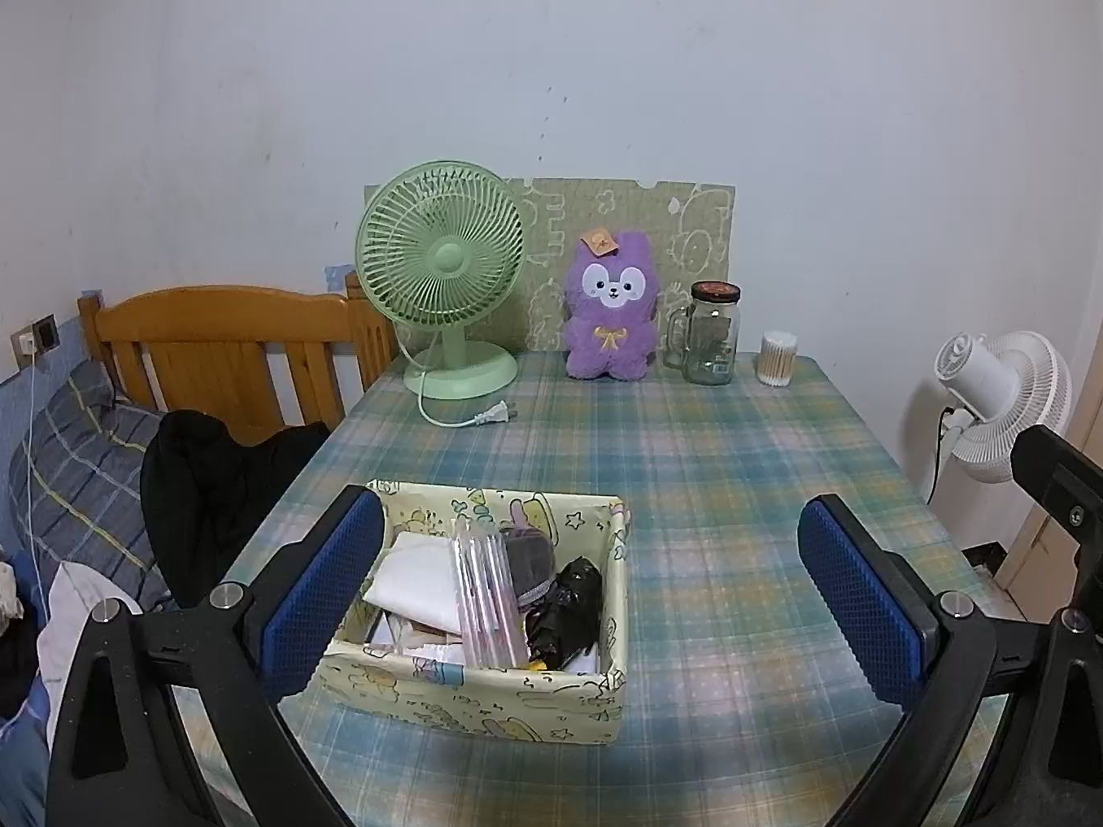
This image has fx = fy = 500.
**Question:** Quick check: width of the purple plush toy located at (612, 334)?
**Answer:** 0.126 m

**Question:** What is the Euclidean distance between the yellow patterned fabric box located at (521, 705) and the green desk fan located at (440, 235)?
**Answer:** 0.494 m

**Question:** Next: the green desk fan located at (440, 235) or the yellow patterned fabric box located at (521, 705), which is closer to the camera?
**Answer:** The yellow patterned fabric box

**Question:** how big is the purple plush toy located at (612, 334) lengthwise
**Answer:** 0.180 m

